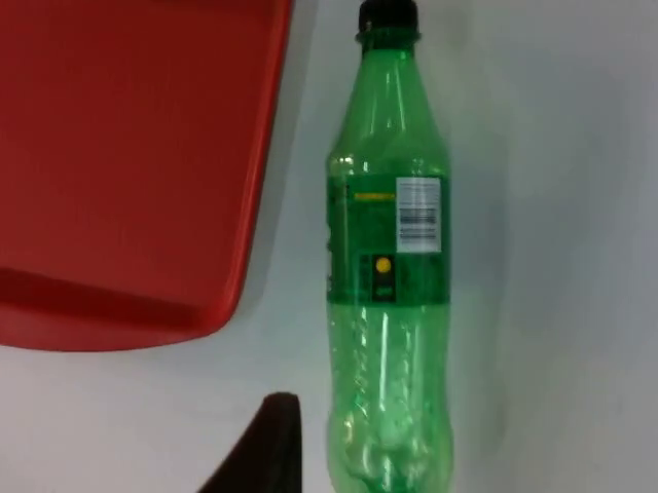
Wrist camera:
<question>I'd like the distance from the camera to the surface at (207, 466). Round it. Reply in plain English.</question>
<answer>I'd say 36 cm.</answer>
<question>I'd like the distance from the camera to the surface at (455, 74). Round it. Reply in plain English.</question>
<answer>I'd say 34 cm.</answer>
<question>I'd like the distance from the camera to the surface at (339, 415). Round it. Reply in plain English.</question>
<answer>I'd say 32 cm.</answer>
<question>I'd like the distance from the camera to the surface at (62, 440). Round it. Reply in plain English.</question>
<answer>I'd say 37 cm.</answer>
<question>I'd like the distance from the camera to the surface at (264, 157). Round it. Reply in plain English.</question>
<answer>I'd say 34 cm.</answer>
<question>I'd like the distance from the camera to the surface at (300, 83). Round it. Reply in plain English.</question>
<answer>I'd say 35 cm.</answer>
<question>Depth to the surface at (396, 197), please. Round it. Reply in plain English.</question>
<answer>Maybe 28 cm.</answer>
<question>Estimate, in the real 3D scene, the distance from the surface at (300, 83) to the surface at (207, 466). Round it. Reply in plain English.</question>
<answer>Estimated: 22 cm.</answer>
